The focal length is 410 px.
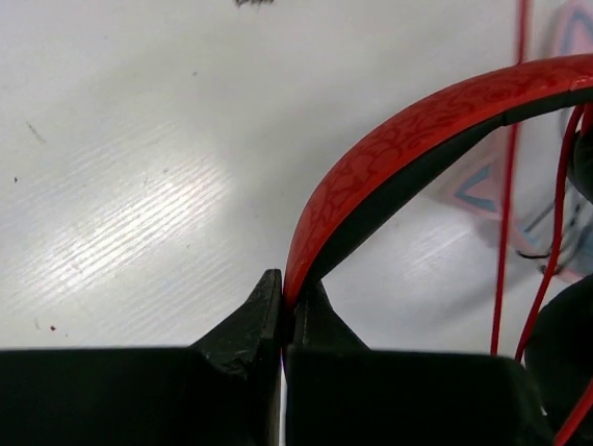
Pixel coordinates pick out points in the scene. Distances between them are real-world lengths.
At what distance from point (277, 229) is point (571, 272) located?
0.25 m

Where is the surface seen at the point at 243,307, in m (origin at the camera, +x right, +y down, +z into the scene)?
(-0.014, 0.022, 0.107)

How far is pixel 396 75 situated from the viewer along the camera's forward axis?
12.11 inches

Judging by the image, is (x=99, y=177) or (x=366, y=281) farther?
(x=366, y=281)

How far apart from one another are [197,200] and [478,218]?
22.3 centimetres

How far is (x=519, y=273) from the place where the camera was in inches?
13.39

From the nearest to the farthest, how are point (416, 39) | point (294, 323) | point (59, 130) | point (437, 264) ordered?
point (294, 323) < point (59, 130) < point (416, 39) < point (437, 264)

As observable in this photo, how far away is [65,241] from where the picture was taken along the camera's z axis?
0.947 feet

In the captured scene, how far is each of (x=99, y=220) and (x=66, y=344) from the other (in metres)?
0.09

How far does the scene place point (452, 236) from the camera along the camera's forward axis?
1.078 feet

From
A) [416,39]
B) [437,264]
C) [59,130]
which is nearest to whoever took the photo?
[59,130]

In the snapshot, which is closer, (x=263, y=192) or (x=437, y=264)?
(x=263, y=192)

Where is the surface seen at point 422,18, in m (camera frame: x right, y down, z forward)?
(0.095, -0.153, 0.305)

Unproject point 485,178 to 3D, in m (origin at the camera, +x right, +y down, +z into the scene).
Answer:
(0.142, -0.033, 0.303)

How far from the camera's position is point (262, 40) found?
0.29 metres

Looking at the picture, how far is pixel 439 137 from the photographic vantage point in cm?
9.5

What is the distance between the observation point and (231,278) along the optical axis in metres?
0.31

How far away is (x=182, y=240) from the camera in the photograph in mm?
300

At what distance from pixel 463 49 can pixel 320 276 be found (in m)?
0.28

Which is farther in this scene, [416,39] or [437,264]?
[437,264]

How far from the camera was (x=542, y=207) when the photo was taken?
0.33 metres

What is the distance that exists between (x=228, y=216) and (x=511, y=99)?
234mm

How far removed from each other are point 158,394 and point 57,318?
0.31 meters
